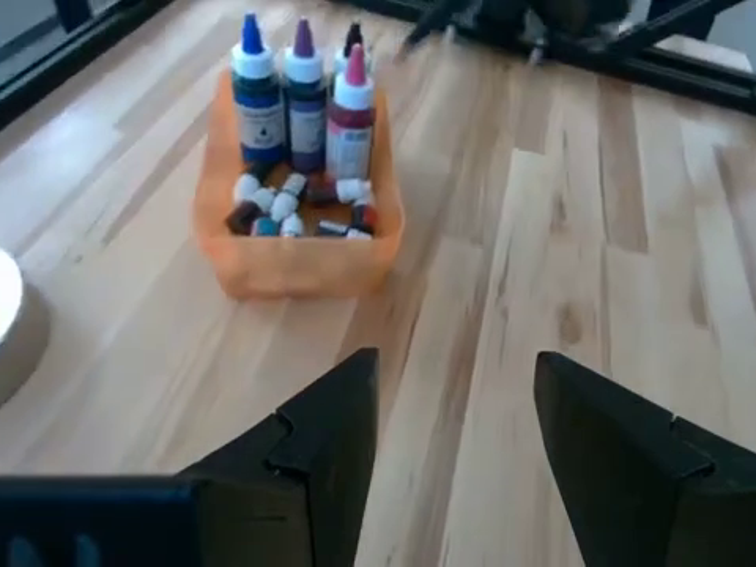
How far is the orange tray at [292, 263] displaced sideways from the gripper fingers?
Approximately 3.5 inches to the left.
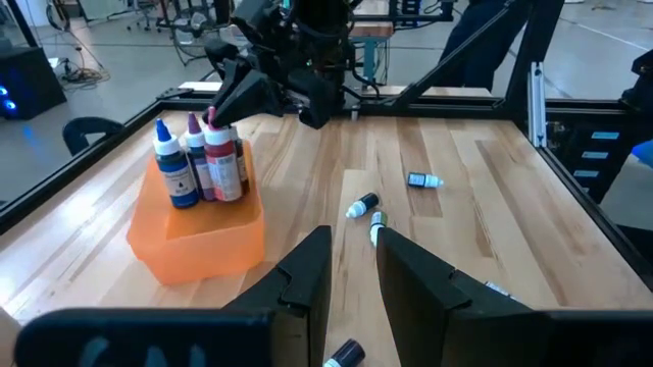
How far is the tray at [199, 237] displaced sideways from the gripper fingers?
Approximately 5.2 inches to the left.
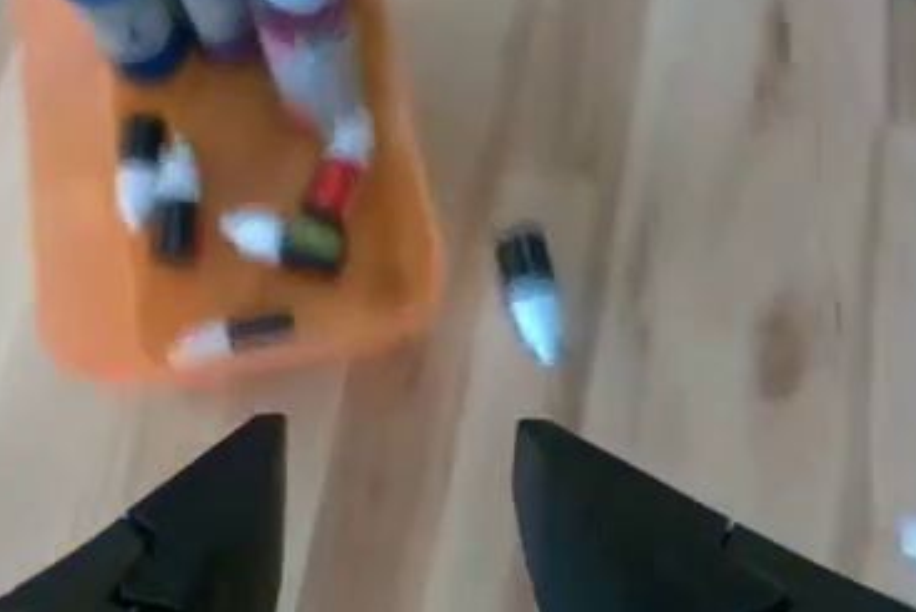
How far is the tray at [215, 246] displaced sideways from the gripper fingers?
Approximately 2.4 inches to the left.
